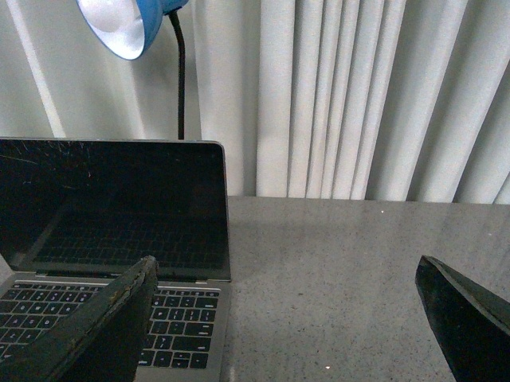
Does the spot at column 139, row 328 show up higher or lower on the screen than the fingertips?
In the picture, the spot at column 139, row 328 appears lower than the fingertips.
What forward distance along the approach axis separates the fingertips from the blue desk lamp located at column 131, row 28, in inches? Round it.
Roughly 13 inches ahead of the tips.
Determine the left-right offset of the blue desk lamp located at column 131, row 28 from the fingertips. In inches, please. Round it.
About 6 inches left, I think.
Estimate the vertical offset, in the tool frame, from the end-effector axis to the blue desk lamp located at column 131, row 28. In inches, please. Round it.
Move 2 inches up.
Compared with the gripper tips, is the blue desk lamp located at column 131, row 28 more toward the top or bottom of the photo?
The blue desk lamp located at column 131, row 28 is nearer the top of the photo than the gripper tips.
